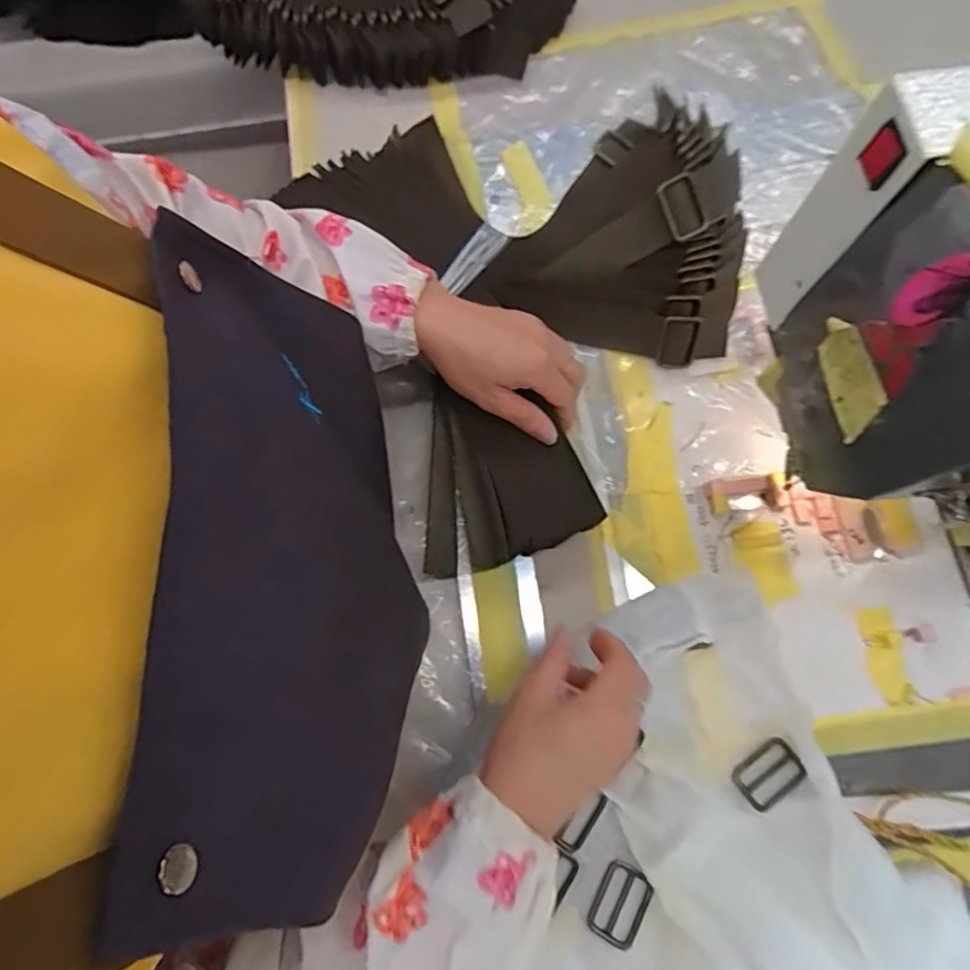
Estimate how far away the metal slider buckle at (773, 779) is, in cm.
38.0
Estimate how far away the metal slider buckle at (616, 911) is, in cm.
36.2
